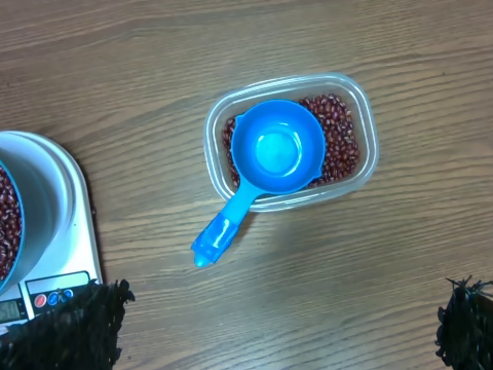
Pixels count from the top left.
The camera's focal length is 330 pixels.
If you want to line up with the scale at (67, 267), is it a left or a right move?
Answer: left
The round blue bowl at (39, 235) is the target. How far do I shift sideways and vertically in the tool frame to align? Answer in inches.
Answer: left: 8.9, down: 3.8
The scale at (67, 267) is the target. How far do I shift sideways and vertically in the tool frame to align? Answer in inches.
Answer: left: 9.3, down: 6.2
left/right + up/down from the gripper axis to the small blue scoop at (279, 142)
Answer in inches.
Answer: left: 0.3, down: 1.2
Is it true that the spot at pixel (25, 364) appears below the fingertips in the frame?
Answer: yes
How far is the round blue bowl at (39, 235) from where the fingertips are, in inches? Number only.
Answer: 12.0
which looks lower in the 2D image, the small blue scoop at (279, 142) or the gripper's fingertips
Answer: the gripper's fingertips
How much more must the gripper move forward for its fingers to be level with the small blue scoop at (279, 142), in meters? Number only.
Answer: 0.250
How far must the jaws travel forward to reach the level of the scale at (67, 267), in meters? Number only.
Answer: 0.210
